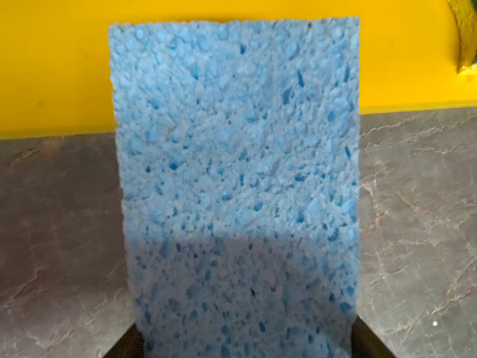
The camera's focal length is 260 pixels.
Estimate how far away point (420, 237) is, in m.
0.18
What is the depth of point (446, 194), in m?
0.19
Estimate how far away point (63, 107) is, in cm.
15.8
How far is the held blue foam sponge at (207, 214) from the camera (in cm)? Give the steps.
Physical span ≈ 7.1 cm
Opposite edges: (123, 214), (357, 214)
Apparent span = 357 - 123 = 234 px
Depth = focal length × physical span / apparent span = 260 × 7.1 / 234 = 7.9 cm
